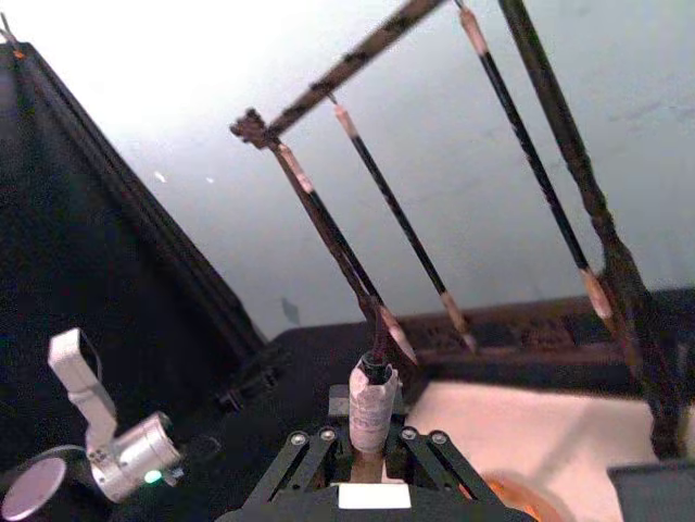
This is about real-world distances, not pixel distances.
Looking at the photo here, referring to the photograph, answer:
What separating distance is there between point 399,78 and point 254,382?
14.32 inches

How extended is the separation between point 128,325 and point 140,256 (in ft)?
0.536

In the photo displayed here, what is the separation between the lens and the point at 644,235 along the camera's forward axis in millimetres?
415

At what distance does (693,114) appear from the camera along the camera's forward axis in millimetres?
342

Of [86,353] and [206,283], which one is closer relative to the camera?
[86,353]

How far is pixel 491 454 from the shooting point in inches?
14.67

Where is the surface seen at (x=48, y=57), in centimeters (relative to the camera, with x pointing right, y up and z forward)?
(-66.7, 45.9, 95.3)

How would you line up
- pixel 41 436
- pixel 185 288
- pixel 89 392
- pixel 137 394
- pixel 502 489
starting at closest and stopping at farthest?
1. pixel 502 489
2. pixel 89 392
3. pixel 41 436
4. pixel 137 394
5. pixel 185 288

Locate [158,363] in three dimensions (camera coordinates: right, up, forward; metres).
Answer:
(-0.428, -0.234, 0.975)

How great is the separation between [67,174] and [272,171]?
0.550 meters

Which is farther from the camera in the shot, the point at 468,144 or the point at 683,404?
the point at 468,144

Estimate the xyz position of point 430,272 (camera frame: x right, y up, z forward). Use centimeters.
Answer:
(7.4, -0.9, 37.1)

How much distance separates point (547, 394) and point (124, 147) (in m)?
1.000

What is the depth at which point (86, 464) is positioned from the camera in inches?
16.45

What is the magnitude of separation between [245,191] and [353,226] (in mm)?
243

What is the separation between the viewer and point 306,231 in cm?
74.8

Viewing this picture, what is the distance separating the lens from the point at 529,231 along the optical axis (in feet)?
1.606

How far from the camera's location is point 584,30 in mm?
354

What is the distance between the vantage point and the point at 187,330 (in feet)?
3.379

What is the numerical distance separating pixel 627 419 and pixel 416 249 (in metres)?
0.208

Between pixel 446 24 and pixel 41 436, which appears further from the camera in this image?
pixel 41 436

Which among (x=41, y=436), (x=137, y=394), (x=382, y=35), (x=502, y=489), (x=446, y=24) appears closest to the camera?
(x=382, y=35)

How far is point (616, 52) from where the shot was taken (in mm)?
349
